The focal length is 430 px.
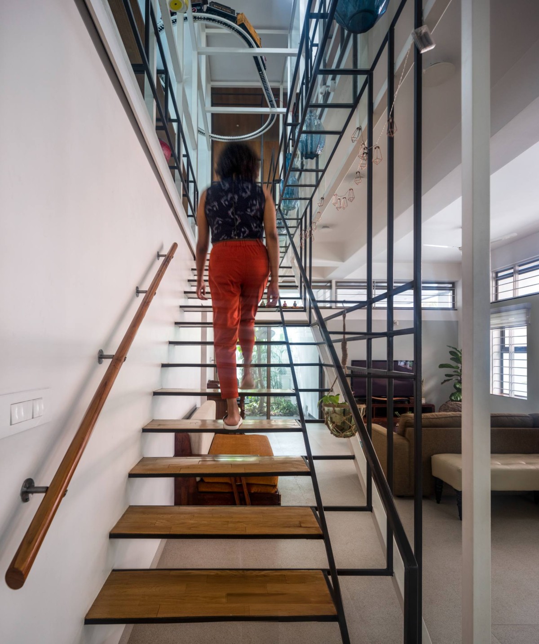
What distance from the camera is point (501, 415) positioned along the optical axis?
4309 millimetres

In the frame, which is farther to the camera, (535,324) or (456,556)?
(535,324)

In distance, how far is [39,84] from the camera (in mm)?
1192

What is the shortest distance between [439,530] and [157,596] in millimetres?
2644

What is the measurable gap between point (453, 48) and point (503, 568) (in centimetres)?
318

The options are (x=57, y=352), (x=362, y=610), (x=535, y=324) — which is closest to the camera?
(x=57, y=352)

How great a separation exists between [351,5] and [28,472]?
88.4 inches

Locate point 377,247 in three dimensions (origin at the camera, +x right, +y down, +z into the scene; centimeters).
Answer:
(166, -116, 665)

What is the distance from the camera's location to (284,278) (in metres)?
5.00

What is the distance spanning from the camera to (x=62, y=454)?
1374mm

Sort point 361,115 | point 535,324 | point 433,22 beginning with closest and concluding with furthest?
point 433,22, point 361,115, point 535,324

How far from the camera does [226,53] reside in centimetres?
562

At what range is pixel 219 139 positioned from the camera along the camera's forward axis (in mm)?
7062

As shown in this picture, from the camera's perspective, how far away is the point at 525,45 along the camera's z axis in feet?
6.36

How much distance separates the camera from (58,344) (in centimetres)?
134

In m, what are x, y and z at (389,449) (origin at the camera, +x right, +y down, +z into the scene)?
(0.61, 0.65, 2.20)

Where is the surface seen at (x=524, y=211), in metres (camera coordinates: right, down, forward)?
(3.43, -1.48, 5.77)

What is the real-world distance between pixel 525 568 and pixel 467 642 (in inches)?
76.9

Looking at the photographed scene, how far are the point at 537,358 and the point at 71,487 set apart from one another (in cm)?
715

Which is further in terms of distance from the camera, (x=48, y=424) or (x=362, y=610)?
(x=362, y=610)

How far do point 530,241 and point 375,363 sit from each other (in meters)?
3.64

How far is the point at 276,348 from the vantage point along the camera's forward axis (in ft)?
10.9

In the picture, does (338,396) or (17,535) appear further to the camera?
(338,396)
